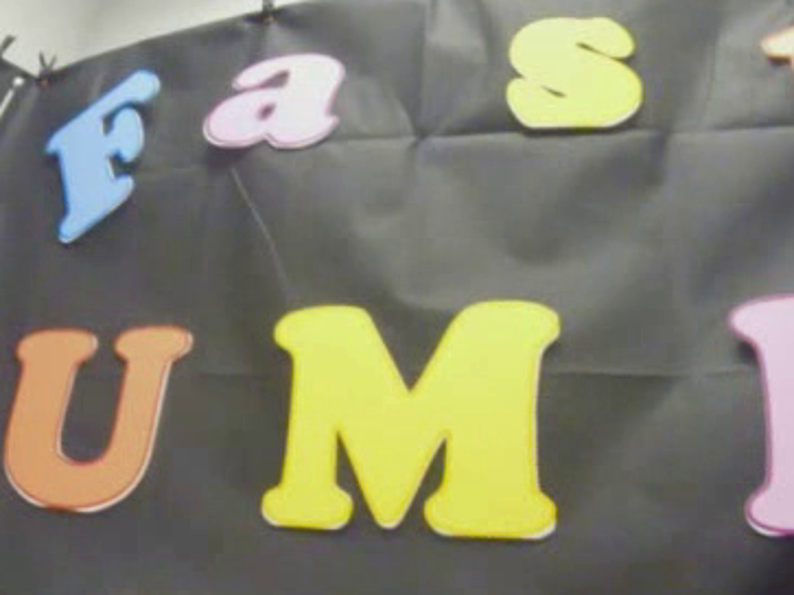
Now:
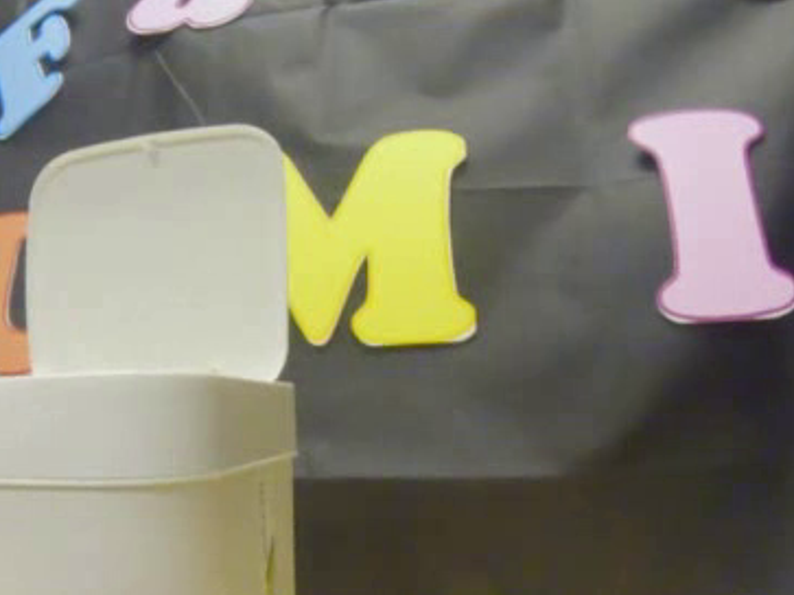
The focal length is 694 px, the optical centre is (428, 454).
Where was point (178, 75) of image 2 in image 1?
[254, 200]
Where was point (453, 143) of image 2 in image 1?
[546, 318]
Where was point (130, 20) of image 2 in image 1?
[207, 128]
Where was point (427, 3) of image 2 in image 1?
[523, 144]
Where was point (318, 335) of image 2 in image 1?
[388, 518]
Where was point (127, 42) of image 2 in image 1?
[204, 152]
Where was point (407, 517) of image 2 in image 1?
out of view
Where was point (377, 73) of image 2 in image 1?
[467, 225]
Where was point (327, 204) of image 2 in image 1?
[407, 375]
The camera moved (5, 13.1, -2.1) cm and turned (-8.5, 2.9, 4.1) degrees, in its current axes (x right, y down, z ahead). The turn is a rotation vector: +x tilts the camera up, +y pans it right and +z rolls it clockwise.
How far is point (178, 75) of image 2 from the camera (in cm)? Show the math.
Same point in image 1: (254, 200)
Lens distortion: too large to triangulate
Depth ≈ 88.3 cm
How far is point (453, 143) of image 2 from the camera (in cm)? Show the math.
Same point in image 1: (546, 318)
Lens distortion: too large to triangulate
Depth ≈ 80.4 cm
